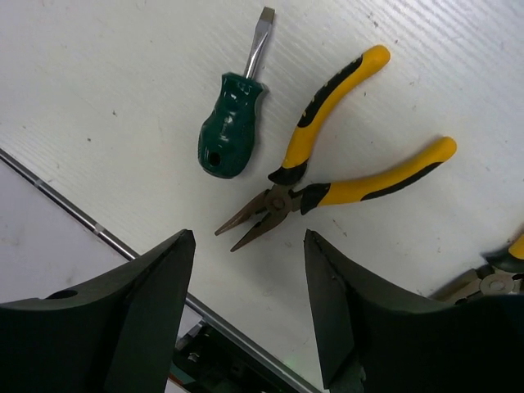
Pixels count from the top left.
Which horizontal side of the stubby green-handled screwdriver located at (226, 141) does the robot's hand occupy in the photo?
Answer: right
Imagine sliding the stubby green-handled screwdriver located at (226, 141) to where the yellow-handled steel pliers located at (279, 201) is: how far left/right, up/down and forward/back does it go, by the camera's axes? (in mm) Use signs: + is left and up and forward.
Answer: (-32, -34, +29)
